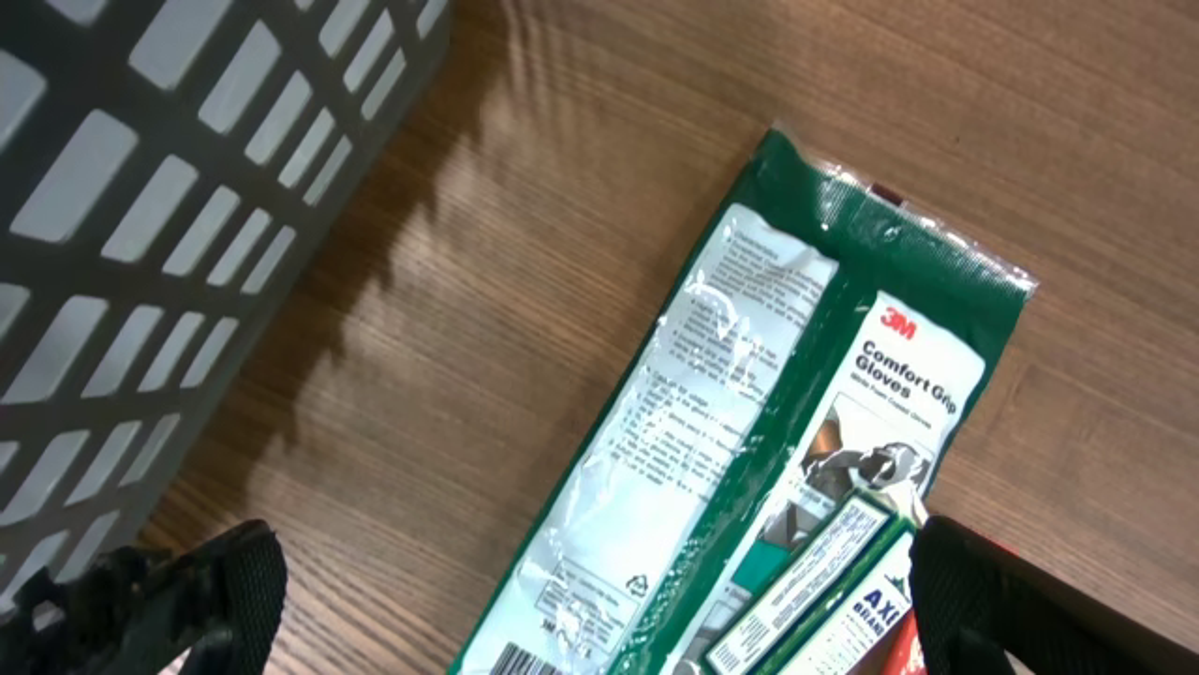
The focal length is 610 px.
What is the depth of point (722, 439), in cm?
23.6
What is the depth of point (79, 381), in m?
0.145
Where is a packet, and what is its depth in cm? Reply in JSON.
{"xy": [705, 385], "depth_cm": 24.0}
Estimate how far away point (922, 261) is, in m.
0.262
